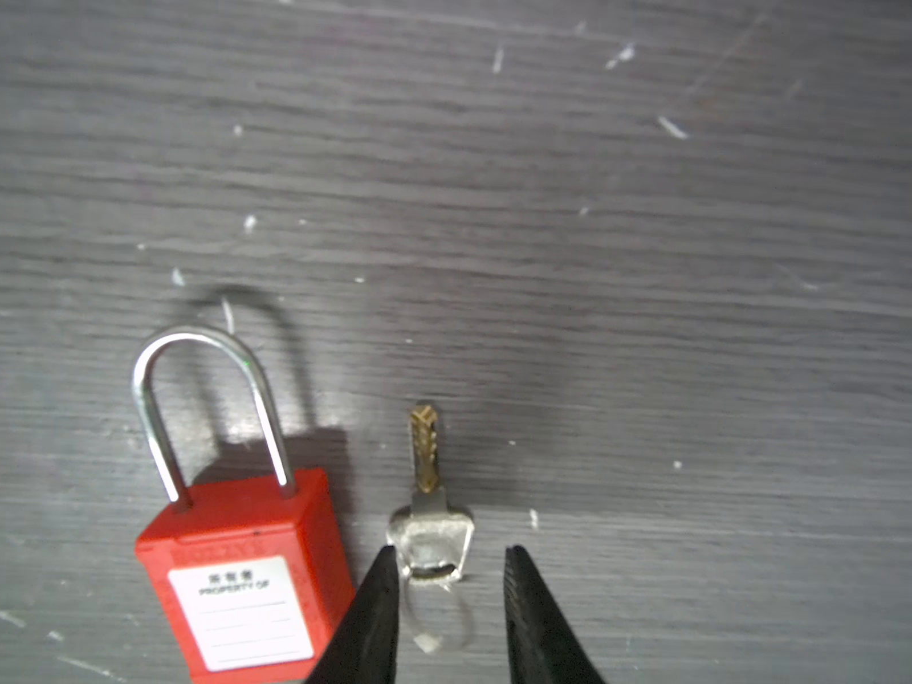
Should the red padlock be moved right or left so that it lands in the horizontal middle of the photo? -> Right.
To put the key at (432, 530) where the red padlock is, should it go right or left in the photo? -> Left.
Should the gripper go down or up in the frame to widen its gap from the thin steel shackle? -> Down.
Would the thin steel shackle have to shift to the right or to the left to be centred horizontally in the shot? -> Right.
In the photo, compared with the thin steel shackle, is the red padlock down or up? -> Down.
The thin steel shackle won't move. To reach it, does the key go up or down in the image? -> Up.
